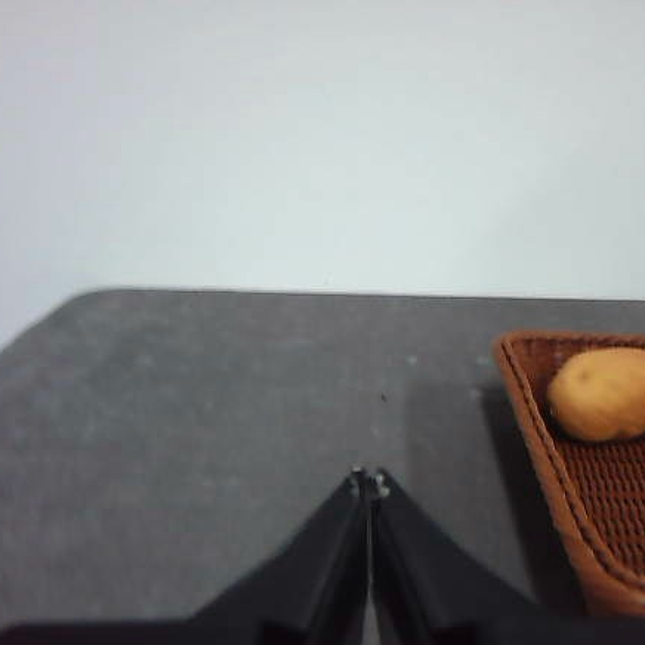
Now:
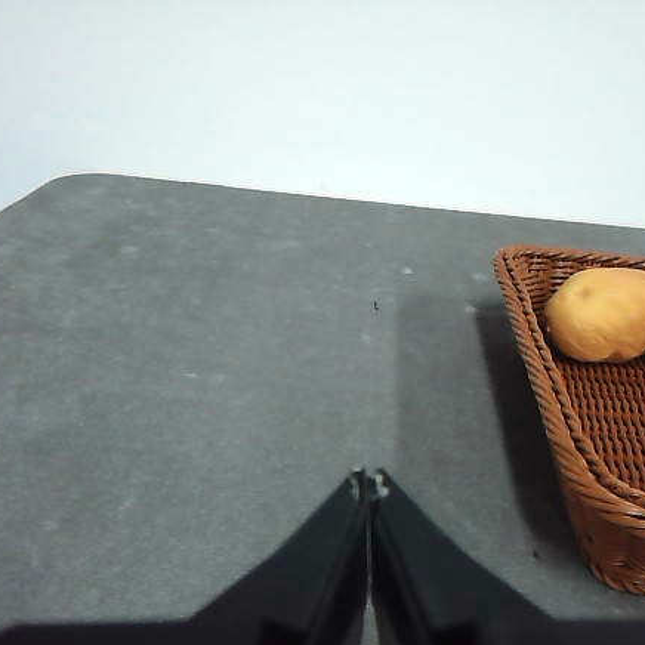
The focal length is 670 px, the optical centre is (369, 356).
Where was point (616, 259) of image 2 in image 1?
[612, 339]
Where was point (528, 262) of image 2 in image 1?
[527, 347]
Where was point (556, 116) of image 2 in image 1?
[545, 203]
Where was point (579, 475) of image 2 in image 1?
[587, 566]
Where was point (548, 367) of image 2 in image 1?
[550, 454]
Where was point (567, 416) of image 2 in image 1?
[572, 505]
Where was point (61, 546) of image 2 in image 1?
out of view
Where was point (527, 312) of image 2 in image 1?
[527, 399]
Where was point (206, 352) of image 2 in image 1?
[220, 457]
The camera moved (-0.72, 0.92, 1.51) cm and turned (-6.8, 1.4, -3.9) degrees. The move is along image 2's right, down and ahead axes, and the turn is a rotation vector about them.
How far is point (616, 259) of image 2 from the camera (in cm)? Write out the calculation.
Same point in image 1: (612, 339)
Lens distortion: small
Without the rotation = (612, 339) rotated by (6.8, -1.4, 3.9) degrees = (599, 275)
Parallax in x = 599 - 616 = -17 px
Pixels from centre = 599 - 369 = 230 px
Depth = (focal length * move right - pixels from centre * move ahead) / parallax = (670 * (-0.72) - 230 * 1.51) / (-17) = (-482.4 - 347.3) / (-17) = -829.7 / (-17) = 48.8 cm
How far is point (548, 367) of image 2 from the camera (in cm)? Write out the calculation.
Same point in image 1: (550, 454)
Lens distortion: small
Without the rotation = (550, 454) rotated by (6.8, -1.4, 3.9) degrees = (526, 385)
Parallax in x = 526 - 548 = -22 px
Pixels from centre = 526 - 369 = 157 px
Depth = (focal length * move right - pixels from centre * move ahead) / parallax = (670 * (-0.72) - 157 * 1.51) / (-22) = (-482.4 - 237.07) / (-22) = -719.47 / (-22) = 32.7 cm
